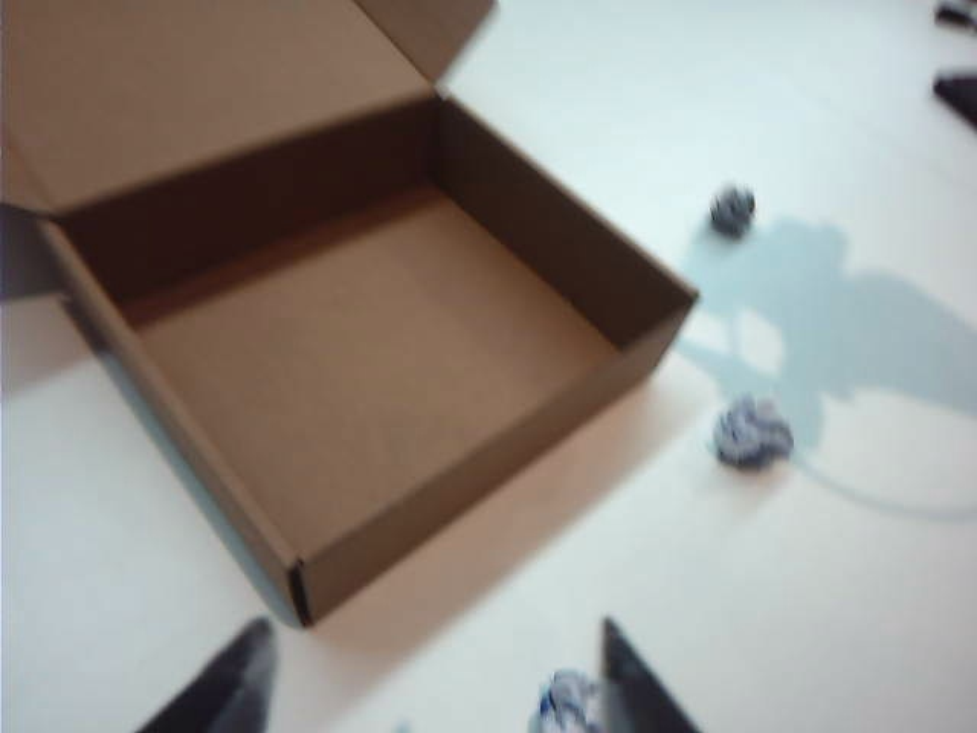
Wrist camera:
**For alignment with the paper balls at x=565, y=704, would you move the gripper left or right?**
right

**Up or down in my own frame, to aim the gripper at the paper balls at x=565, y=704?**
down

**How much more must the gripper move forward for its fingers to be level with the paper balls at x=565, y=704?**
9.7 centimetres

